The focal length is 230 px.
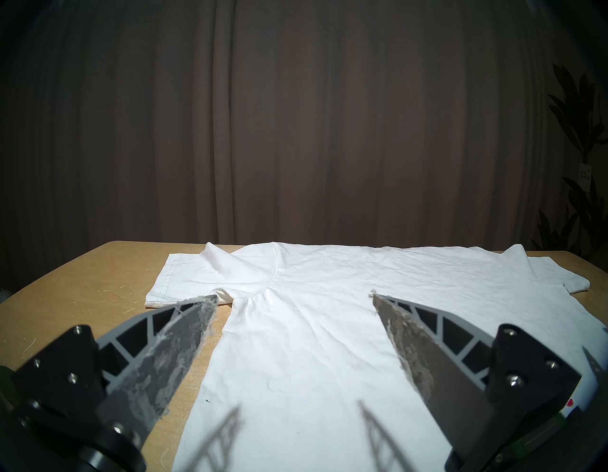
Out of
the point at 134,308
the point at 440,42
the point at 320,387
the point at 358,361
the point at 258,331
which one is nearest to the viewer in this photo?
the point at 320,387

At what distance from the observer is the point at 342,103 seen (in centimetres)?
91.5

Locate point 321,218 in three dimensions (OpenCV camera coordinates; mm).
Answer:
(95, -72, 1035)

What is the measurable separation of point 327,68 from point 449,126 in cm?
58.2

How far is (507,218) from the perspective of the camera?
102.1cm

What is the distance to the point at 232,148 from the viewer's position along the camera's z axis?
948 millimetres

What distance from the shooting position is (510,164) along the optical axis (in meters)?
0.95

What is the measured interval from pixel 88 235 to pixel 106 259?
2.920 ft

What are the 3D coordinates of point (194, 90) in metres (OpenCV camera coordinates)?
(-0.435, -0.590, 0.870)

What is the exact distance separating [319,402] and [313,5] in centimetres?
124.3

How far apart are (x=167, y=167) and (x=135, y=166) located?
15.7 centimetres

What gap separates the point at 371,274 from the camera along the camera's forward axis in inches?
14.18

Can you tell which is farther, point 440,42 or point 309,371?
point 440,42

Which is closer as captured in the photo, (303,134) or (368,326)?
(368,326)

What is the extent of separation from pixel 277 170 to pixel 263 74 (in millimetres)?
393

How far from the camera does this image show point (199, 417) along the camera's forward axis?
143mm

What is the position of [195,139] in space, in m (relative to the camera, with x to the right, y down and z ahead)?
(-0.439, -0.398, 0.925)

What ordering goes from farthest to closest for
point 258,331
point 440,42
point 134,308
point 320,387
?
point 440,42 > point 134,308 > point 258,331 > point 320,387

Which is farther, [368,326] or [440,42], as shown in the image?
[440,42]

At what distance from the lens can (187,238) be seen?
3.447 feet

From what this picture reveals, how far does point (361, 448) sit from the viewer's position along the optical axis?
0.407 ft

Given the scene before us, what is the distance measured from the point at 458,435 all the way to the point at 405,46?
1.23 metres

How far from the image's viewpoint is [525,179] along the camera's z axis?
96.4 centimetres
